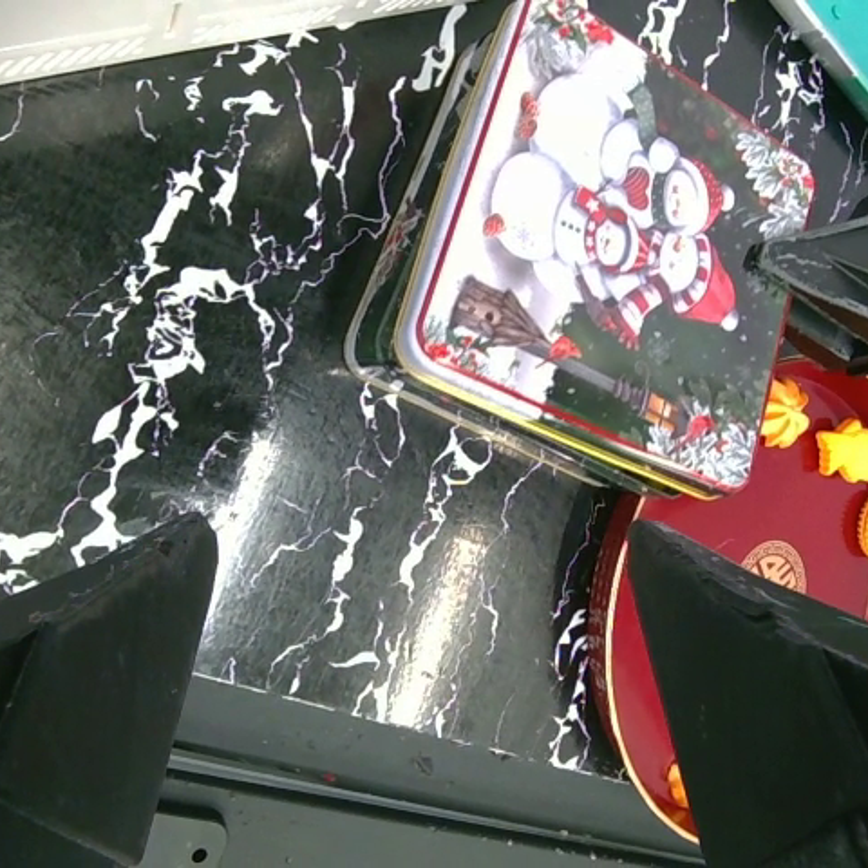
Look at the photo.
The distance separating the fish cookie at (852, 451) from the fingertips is 40.7 centimeters.
